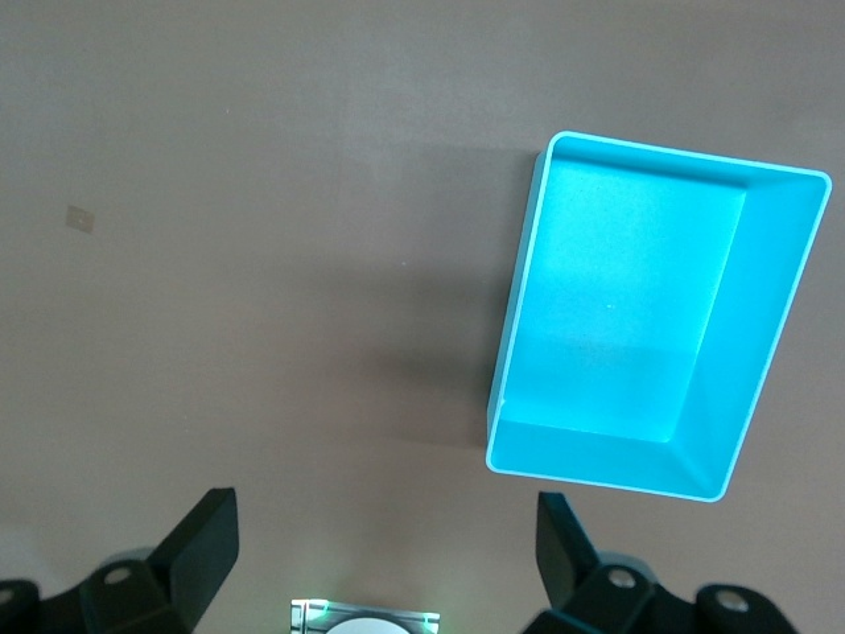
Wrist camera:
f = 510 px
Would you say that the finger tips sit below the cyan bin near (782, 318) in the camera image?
yes
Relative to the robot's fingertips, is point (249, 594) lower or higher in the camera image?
lower
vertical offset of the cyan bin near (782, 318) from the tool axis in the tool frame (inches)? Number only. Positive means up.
1.0
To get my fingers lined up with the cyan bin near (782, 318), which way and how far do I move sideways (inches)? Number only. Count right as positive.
12.9
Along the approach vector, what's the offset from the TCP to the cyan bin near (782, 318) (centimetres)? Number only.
28.6
